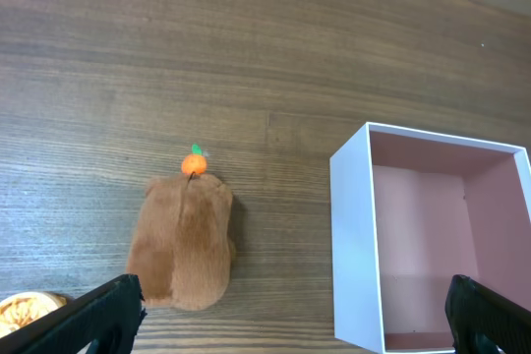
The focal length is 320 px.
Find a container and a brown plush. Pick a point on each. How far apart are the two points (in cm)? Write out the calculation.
Container: at (438, 217), depth ~ 38.7 cm
Brown plush: at (182, 246), depth ~ 21.8 cm
Offset in the image plane ~ 25.0 cm
Depth offset = 38.7 - 21.8 = 16.9 cm
Distance = sqrt(offset in the image plane**2 + depth offset**2) = sqrt(25.0**2 + 16.9**2) = 30.2 cm
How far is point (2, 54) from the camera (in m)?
0.312
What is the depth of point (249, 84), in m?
0.378
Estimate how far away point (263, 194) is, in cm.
33.8
